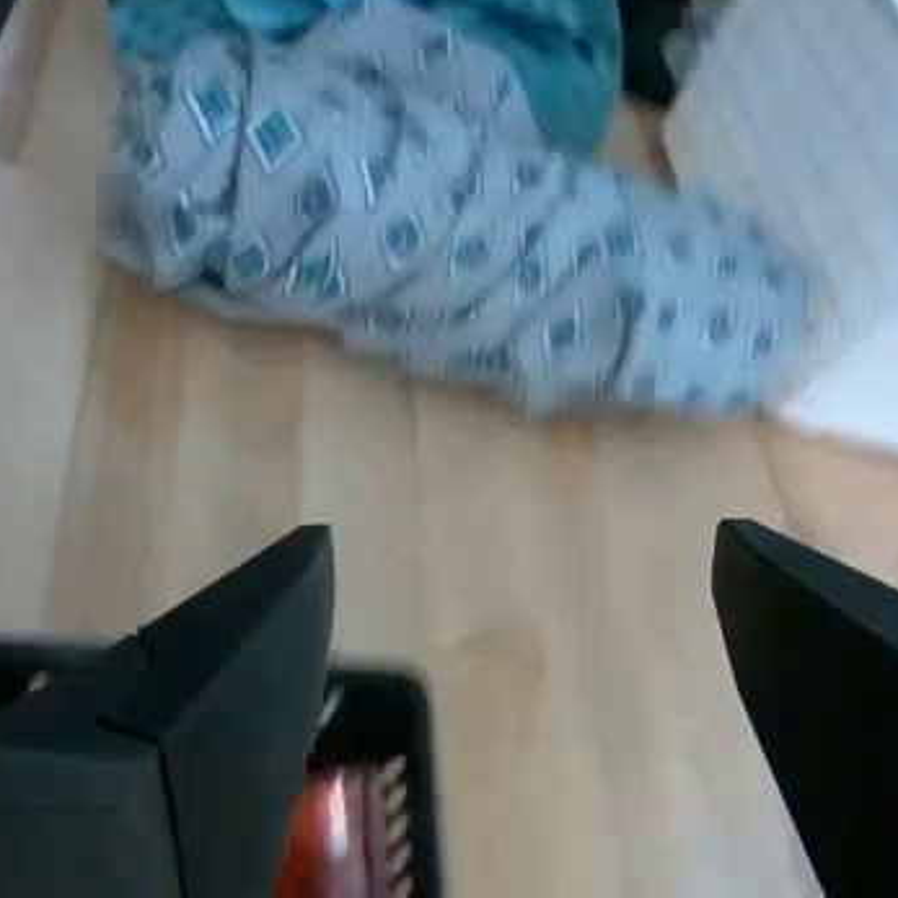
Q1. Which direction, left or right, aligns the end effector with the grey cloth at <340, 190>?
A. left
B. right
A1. A

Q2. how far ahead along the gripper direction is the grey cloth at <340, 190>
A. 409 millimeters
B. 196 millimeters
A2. B

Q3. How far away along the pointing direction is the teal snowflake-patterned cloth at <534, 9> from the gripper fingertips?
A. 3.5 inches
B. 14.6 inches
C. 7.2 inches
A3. B

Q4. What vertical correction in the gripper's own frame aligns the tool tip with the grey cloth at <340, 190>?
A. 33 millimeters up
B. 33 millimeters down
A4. A

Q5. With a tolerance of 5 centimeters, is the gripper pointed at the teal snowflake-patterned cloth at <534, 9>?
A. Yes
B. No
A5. B

